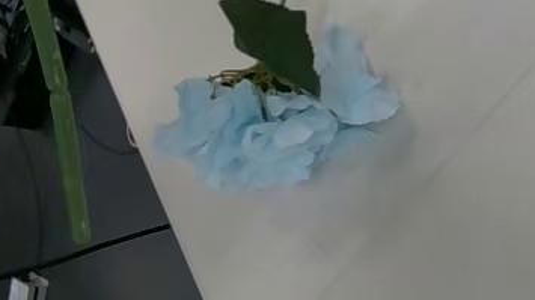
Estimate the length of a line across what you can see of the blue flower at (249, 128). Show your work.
True size ≈ 14.7 cm
Opposite edges: (173, 156), (382, 81)
Size in the image = sqrt((382 - 173)^2 + (156 - 81)^2) = 222 px
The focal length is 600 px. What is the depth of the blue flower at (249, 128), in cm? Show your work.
Depth = focal length * true size / size in the image = 600 * 14.7 / 222 = 39.7 cm
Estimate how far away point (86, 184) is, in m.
2.283
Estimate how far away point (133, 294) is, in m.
1.903
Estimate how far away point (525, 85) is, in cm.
32.6
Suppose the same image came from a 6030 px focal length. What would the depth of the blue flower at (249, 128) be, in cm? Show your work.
Depth = focal length * true size / size in the image = 6030 * 14.7 / 222 = 399.3 cm
